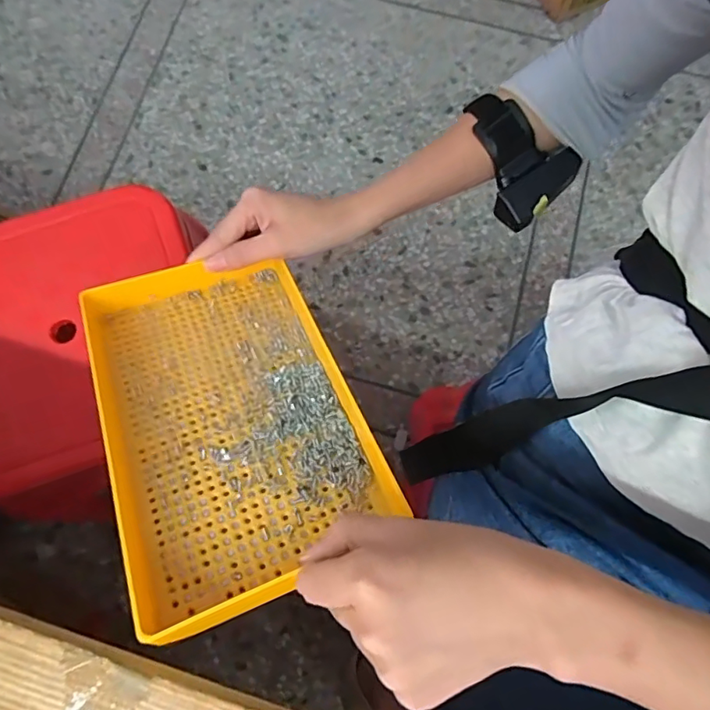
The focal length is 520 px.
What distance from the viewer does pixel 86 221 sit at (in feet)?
1.964

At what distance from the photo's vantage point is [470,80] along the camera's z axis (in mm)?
1267

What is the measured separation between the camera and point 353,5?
1.299 m

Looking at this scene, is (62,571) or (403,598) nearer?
(403,598)

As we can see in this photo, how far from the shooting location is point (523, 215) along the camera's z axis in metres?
0.407

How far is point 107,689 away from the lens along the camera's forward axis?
0.245 m

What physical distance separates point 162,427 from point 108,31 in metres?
1.339

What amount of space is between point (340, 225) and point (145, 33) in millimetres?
1218

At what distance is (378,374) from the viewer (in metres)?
1.052

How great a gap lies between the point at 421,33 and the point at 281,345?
119.5 cm

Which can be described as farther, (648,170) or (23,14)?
(23,14)

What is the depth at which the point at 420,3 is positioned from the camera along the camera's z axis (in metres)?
1.292

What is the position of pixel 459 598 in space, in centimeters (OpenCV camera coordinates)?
(4.2, 9.7, 20.8)

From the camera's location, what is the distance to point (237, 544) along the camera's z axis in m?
0.301

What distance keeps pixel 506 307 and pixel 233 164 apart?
691 millimetres

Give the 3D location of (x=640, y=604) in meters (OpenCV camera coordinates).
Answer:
(0.117, 0.102, 0.214)

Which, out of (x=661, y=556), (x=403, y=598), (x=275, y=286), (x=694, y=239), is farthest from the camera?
(x=275, y=286)

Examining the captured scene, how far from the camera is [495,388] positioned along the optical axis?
1.319 feet

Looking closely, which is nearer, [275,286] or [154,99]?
[275,286]

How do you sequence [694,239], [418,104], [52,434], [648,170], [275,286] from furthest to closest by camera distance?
[418,104] > [648,170] > [52,434] > [275,286] > [694,239]

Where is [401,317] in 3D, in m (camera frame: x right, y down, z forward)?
(0.095, -0.076, 1.074)

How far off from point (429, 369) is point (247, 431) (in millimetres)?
740

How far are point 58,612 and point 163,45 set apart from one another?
1.235m
